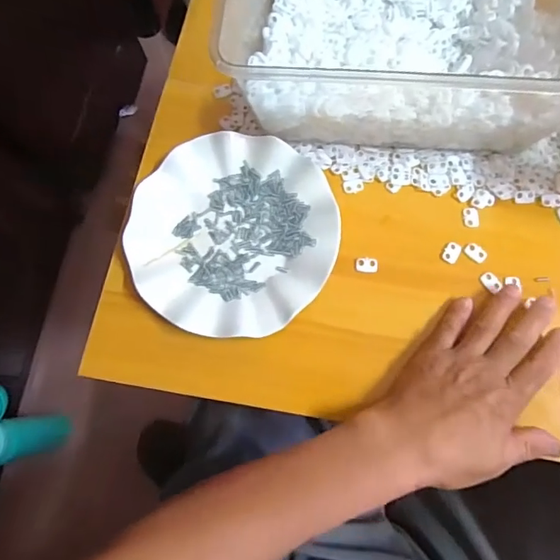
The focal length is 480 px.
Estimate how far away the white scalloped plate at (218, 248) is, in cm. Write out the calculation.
Endpoints: (122, 234), (341, 234)
Real size ≈ 19.8 cm
Apparent size = 341 - 122 = 219 px
Depth = focal length × real size / apparent size = 480 × 19.8 / 219 = 43.4 cm
